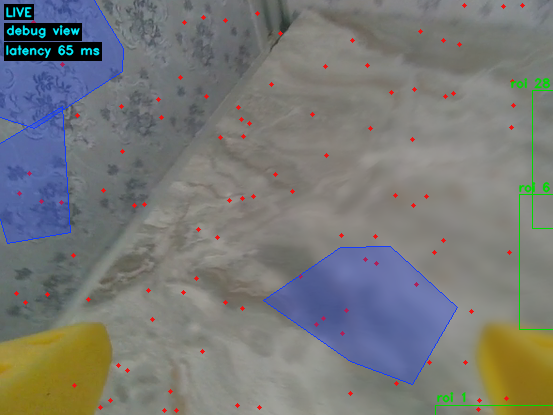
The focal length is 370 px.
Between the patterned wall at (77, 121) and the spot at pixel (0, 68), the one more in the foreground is the spot at pixel (0, 68).
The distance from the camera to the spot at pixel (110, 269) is 307 millimeters.
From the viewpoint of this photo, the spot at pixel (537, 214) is 259 millimeters away.
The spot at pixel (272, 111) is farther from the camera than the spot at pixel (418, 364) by 153 millimeters.
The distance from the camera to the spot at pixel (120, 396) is 249 millimeters.
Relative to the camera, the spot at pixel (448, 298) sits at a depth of 240 millimeters.
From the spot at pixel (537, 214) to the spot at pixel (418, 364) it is 142 millimeters.
